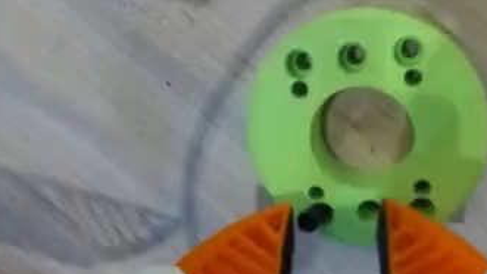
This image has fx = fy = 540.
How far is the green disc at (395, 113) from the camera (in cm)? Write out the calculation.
True size ~ 8.7 cm
Opposite edges: (253, 161), (481, 85)
Size in the image = sqrt((481 - 253)**2 + (161 - 85)**2) = 240 px
Depth = focal length * true size / size in the image = 540 * 8.7 / 240 = 19.6 cm
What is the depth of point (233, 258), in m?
0.17
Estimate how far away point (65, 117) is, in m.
0.24
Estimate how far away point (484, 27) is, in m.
0.19
